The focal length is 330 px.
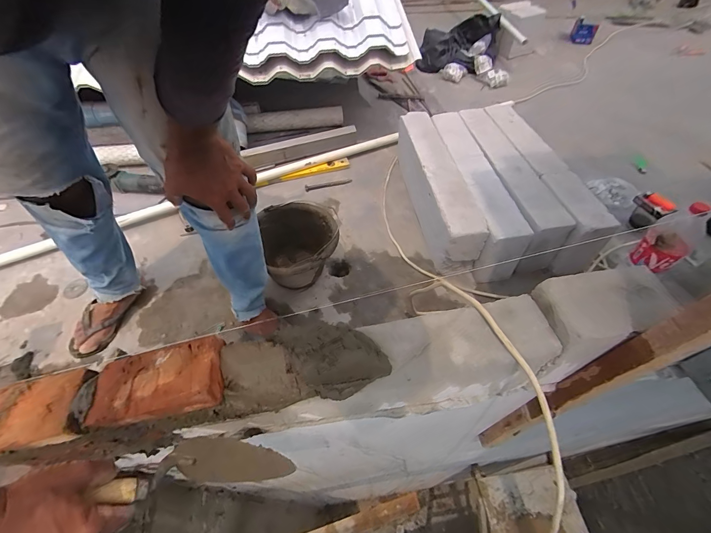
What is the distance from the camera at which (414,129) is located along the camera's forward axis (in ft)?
3.60

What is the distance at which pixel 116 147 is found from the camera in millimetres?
1179

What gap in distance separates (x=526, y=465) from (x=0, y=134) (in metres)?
2.34

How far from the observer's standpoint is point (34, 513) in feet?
0.93

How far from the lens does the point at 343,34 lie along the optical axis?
110.9 centimetres

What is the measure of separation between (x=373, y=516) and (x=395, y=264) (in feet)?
2.68

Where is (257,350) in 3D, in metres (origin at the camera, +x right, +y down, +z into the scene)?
(-0.136, 0.117, 0.457)

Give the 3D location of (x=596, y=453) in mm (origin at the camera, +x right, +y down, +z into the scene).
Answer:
(1556, 1211, 2115)

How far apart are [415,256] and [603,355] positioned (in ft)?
2.02

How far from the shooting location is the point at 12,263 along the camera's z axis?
3.339ft

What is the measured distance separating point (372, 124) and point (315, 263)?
86.4 cm

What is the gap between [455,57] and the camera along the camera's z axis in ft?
5.62

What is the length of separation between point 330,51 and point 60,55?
0.85 metres

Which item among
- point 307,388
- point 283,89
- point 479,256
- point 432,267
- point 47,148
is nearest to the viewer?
point 307,388

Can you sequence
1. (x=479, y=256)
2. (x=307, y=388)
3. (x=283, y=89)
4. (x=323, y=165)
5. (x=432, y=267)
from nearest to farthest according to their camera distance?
(x=307, y=388) < (x=479, y=256) < (x=432, y=267) < (x=323, y=165) < (x=283, y=89)

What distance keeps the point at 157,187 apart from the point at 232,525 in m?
1.20

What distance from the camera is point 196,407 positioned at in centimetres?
43.3

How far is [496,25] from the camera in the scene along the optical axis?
167.1 cm

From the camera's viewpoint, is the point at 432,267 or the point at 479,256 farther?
the point at 432,267

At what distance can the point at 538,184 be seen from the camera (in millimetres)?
929

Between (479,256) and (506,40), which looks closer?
(479,256)

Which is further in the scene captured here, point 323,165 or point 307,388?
point 323,165

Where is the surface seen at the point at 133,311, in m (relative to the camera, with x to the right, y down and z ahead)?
(-0.606, 0.123, 0.891)
